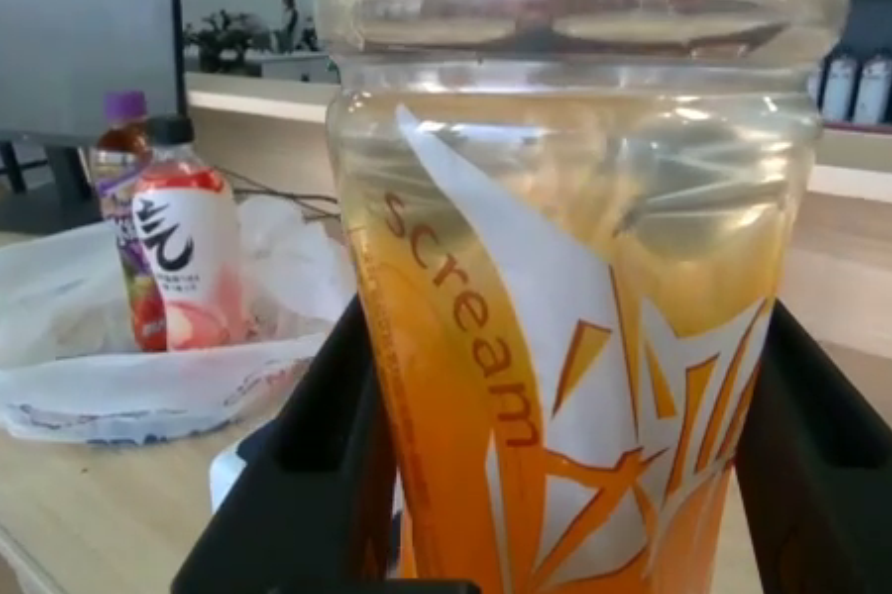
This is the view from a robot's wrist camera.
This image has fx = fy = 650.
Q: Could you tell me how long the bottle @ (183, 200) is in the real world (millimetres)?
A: Approximately 162 millimetres.
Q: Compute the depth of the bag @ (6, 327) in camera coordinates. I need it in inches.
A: Depth: 21.3 inches.
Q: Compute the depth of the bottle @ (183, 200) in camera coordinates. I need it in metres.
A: Estimated at 0.430 metres.
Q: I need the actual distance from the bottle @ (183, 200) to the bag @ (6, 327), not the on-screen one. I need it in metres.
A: Approximately 0.248 metres.
